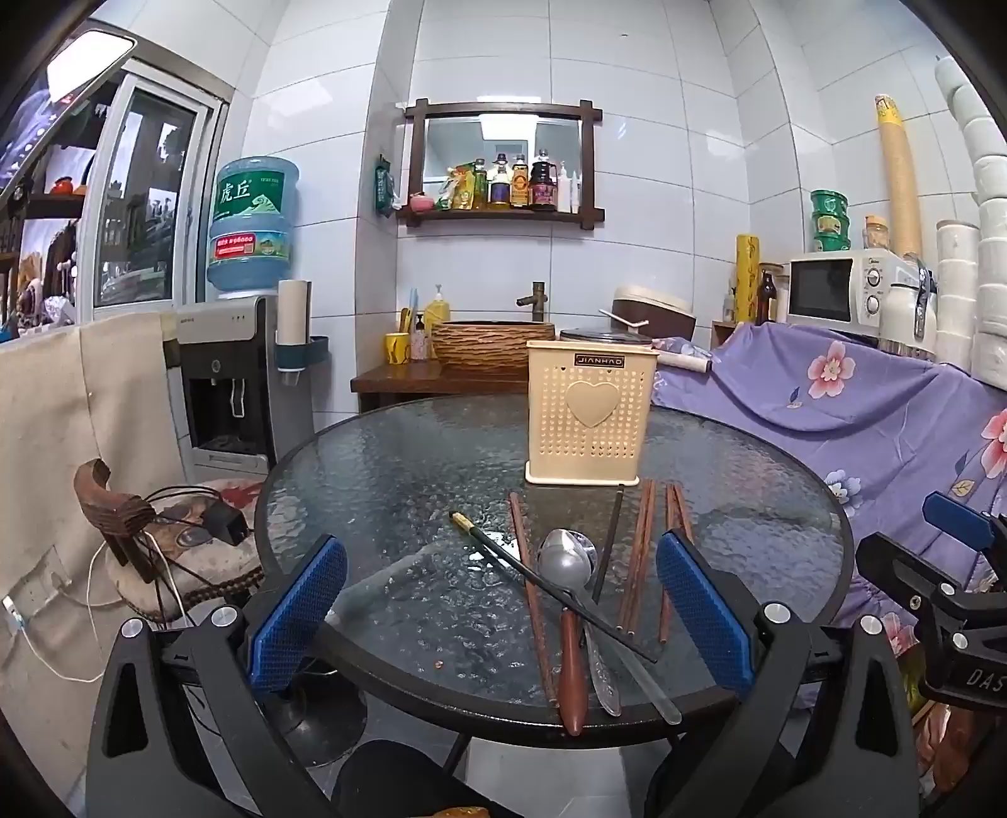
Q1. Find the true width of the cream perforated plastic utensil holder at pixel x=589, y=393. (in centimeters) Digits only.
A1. 13.1

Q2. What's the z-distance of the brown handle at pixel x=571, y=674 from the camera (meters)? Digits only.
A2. 0.179

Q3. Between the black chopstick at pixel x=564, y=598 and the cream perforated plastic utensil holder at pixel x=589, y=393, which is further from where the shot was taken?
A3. cream perforated plastic utensil holder

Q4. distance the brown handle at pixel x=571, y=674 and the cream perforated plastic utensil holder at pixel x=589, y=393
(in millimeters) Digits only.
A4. 284

